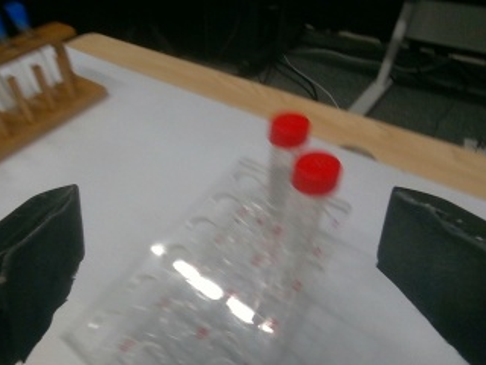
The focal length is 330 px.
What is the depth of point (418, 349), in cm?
20.6
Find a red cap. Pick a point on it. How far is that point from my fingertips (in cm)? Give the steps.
Where the fingertips would meet: pixel (222, 201), depth ≈ 11.2 cm
Red cap: pixel (316, 169), depth ≈ 14.2 cm
Forward = object depth - fingertip depth = 14.2 - 11.2 = 3.0 cm
Right of the fingertips ≈ 4.3 cm
Down from the fingertips ≈ -1.2 cm
Straight-line distance = √(forward² + right² + down²) = √(3.0² + 4.3² + (-1.2)²) = 5.4 cm
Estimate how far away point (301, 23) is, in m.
1.83
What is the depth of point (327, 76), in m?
1.68
